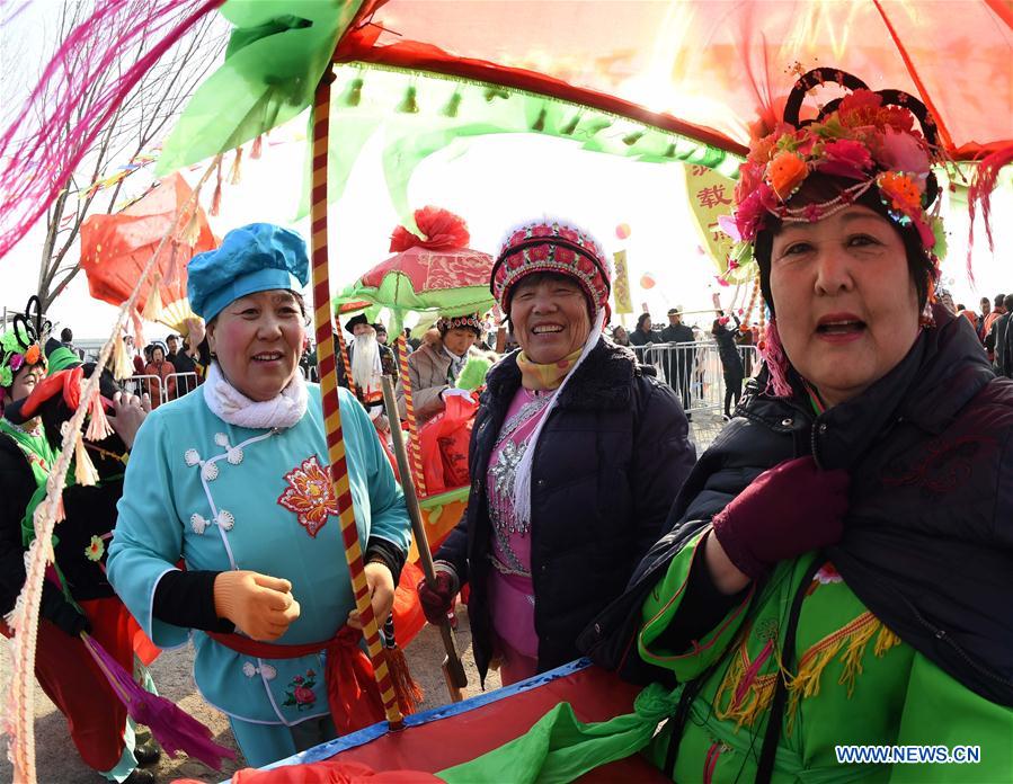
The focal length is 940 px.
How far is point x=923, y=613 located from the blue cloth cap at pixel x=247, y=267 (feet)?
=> 4.1 feet.
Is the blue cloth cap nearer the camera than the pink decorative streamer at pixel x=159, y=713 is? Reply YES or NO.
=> YES.
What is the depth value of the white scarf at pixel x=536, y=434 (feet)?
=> 5.9 feet.
